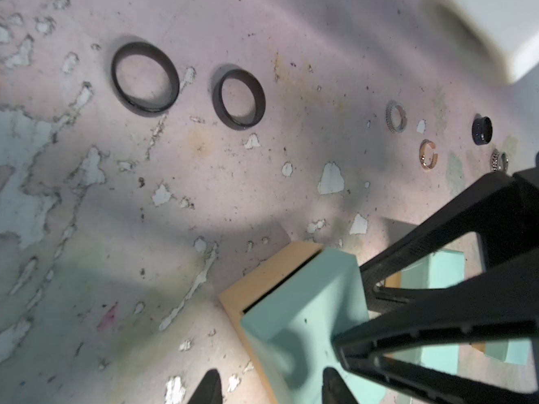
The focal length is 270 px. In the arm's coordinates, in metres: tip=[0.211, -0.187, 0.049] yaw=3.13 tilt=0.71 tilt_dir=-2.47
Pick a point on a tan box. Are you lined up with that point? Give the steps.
Tan box: pixel (254, 280)
Going straight down, the gripper lands at: (226, 331)
Error right in the picture ≈ 0.010 m
Error up in the picture ≈ 0.022 m
Picture right, in the arm's axes = (cos(yaw), sin(yaw)) = (cos(3.13), sin(3.13)) = (-1.000, 0.012)
Picture up, in the arm's axes = (-sin(yaw), cos(yaw)) = (-0.012, -1.000)
Move = error right × picture right + error up × picture up = 0.010 × (-1.000, 0.012) + 0.022 × (-0.012, -1.000) = (-0.010, -0.022) m
Target = tip + move = (0.211, -0.187) + (-0.010, -0.022) = (0.201, -0.209) m
Distance to move = √((-0.010)² + (-0.022)²) = 0.024 m
Lined up (within 0.02 m)? 0.024 ≥ 0.02, so no
